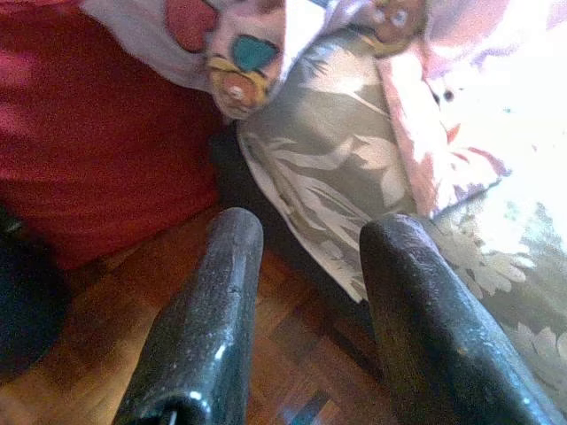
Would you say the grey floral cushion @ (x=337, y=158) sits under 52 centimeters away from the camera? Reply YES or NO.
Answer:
YES
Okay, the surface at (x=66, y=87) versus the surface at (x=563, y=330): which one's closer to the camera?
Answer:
surface at (x=563, y=330)
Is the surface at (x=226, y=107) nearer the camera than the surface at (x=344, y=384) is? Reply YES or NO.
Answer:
YES
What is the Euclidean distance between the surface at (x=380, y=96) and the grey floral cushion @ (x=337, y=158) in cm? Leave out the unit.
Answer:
7.0
